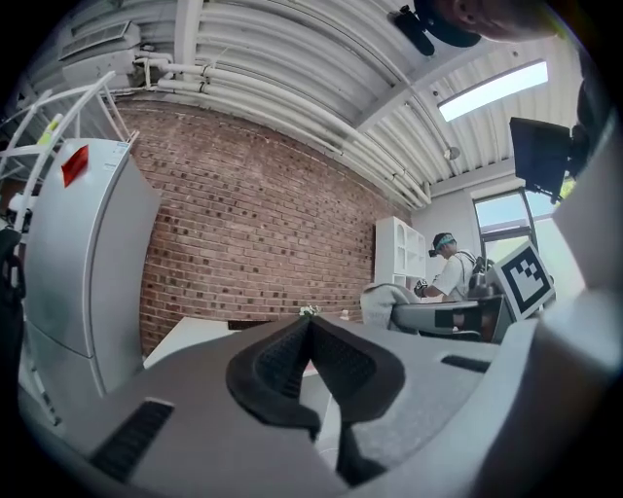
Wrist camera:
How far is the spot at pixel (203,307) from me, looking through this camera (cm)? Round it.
84 centimeters
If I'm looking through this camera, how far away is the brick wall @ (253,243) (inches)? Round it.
42 inches
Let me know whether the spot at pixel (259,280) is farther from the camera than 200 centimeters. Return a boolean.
false
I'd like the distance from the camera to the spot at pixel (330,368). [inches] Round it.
3 inches
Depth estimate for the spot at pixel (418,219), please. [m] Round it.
2.47 meters
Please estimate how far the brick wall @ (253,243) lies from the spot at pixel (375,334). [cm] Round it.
111 centimeters
